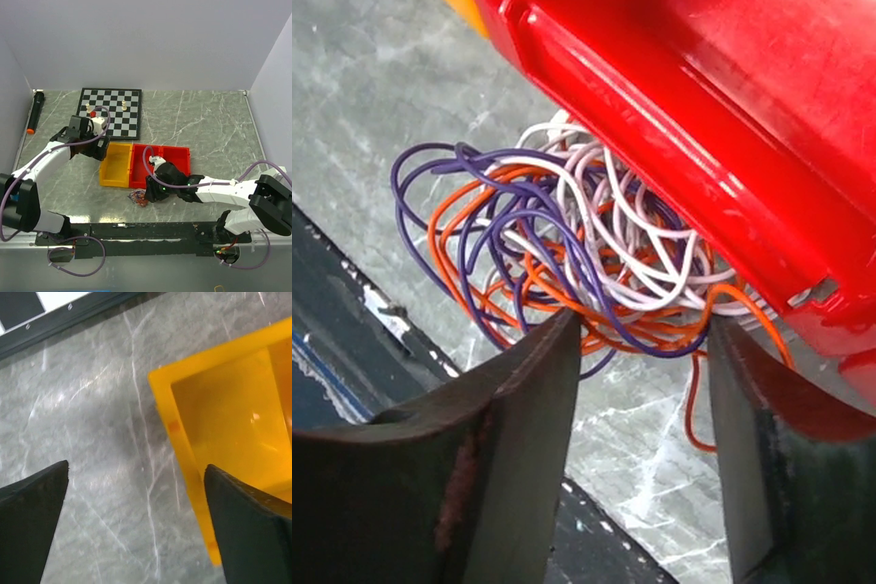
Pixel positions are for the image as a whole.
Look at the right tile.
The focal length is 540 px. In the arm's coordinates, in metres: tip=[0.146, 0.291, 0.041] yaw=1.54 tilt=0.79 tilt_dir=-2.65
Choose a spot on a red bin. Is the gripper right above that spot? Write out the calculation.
Red bin: pixel (789, 108)
Spot straight below the gripper: (652, 316)
Error right in the picture ≈ 0.032 m
Error up in the picture ≈ 0.058 m
Picture right, in the arm's axes = (cos(yaw), sin(yaw)) = (cos(1.54), sin(1.54)) = (0.031, 1.000)
Picture up, in the arm's axes = (-sin(yaw), cos(yaw)) = (-1.000, 0.031)
Move = error right × picture right + error up × picture up = 0.032 × (0.031, 1.000) + 0.058 × (-1.000, 0.031) = (-0.057, 0.034) m
Goal = tip + move = (0.146, 0.291) + (-0.057, 0.034) = (0.089, 0.325) m
Length of the move = √((-0.057)² + 0.034²) = 0.066 m
Lined up (within 0.02 m)? 0.066 ≥ 0.02, so no
